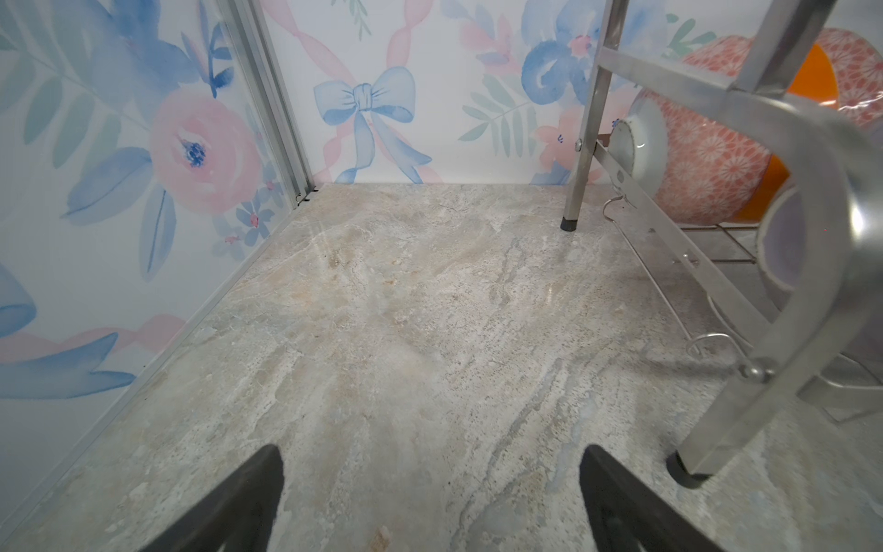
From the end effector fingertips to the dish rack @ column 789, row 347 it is 0.12 m.
